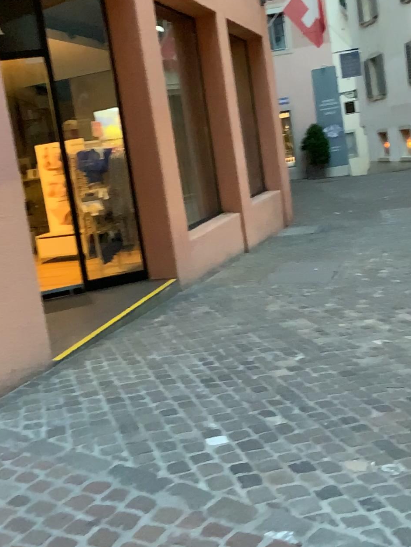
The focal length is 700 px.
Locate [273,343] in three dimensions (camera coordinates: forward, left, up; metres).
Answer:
(4.48, -0.43, -0.44)

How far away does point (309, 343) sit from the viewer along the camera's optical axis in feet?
14.6

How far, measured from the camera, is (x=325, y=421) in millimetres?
3117

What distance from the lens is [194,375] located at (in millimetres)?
3888

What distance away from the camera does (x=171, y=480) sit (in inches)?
105

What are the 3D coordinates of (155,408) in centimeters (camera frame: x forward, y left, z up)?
(341, 24, -65)

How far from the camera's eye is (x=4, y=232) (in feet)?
13.1

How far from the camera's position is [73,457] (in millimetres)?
2935

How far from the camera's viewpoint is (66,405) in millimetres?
3549

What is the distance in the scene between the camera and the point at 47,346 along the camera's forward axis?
14.8 ft

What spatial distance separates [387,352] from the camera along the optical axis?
4.14 m

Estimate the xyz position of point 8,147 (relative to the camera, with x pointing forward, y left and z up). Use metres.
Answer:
(4.10, 1.18, 0.75)

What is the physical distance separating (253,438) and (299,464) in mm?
316
